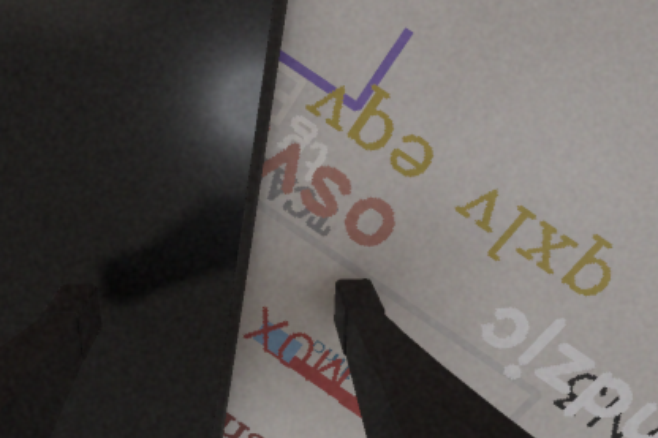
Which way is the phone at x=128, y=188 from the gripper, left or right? Pretty sure it's left.
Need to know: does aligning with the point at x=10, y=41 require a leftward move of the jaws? Yes.
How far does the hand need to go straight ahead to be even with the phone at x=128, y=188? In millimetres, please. Approximately 8mm.
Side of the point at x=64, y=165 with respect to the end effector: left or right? The answer is left.
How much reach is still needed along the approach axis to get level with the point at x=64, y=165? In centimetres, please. 1.3cm forward.
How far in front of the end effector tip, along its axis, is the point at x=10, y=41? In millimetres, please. I'd say 18mm.
